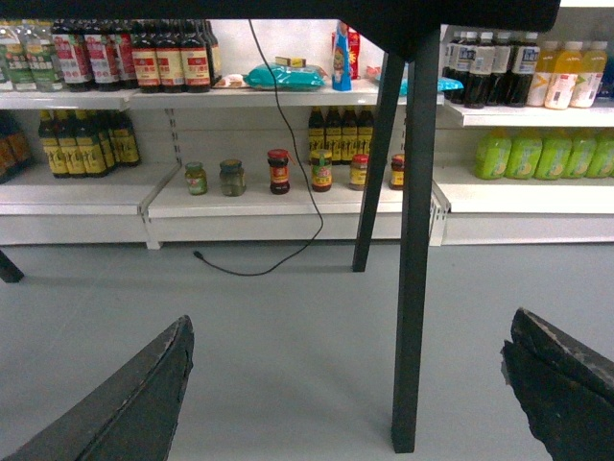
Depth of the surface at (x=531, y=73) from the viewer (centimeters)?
118.7 centimeters
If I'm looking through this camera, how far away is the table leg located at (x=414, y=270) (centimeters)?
62.6 centimeters
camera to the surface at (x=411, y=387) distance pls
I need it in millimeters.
676 millimeters
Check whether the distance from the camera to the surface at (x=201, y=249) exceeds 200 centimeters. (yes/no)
no
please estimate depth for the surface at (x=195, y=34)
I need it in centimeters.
107.7 centimeters
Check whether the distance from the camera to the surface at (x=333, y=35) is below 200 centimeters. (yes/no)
yes
